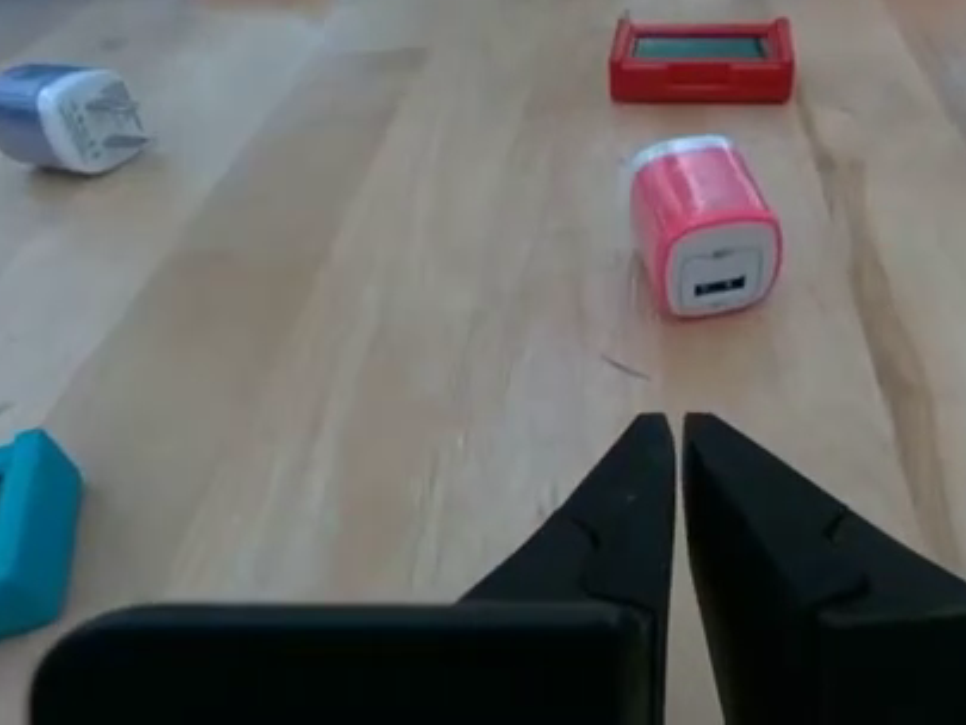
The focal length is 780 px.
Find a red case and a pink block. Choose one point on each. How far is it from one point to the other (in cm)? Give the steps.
Red case: at (702, 58), depth ≈ 25.9 cm
Pink block: at (704, 225), depth ≈ 16.8 cm
Difference across the image ≈ 6.7 cm
Depth difference = 25.9 - 16.8 = 9.1 cm
Distance = √(difference across the image² + depth difference²) = √(6.7² + 9.1²) = 11.3 cm
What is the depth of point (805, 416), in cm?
16.3
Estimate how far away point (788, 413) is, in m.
0.163
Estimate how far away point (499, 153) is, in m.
0.249
